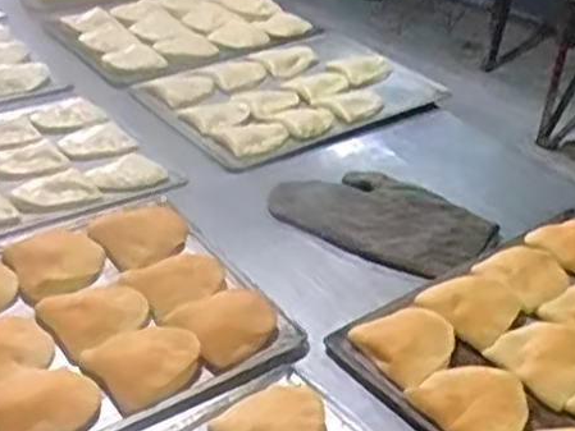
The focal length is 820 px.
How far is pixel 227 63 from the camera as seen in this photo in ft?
4.777

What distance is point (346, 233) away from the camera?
3.330 feet

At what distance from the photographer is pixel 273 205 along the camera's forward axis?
1.066 m

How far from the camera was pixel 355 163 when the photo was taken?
121.4cm

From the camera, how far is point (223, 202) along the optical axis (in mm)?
1099

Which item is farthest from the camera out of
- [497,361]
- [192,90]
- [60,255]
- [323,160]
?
[192,90]

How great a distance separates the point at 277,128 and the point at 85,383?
56.5 centimetres

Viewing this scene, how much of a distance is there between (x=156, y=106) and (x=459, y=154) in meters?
0.488

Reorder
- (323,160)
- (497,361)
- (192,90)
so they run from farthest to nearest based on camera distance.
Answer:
(192,90) → (323,160) → (497,361)

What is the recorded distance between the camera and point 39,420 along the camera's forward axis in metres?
0.759

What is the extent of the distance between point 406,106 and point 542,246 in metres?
0.427

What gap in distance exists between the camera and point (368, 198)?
1.071m

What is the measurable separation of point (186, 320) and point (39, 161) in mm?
416

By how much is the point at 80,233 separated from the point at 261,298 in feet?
0.881

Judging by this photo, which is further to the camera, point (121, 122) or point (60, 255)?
point (121, 122)

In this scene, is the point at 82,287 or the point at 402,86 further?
the point at 402,86

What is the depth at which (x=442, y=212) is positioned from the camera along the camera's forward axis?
1.061 m

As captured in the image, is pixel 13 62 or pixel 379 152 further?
pixel 13 62

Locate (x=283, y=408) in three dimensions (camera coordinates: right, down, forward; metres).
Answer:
(-0.004, 0.181, 0.768)

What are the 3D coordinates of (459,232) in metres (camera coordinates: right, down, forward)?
(0.216, 0.021, 1.032)

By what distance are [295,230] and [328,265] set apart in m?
0.094

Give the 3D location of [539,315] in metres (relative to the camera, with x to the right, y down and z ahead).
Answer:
(0.279, 0.111, 0.906)

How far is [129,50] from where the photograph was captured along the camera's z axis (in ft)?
4.928
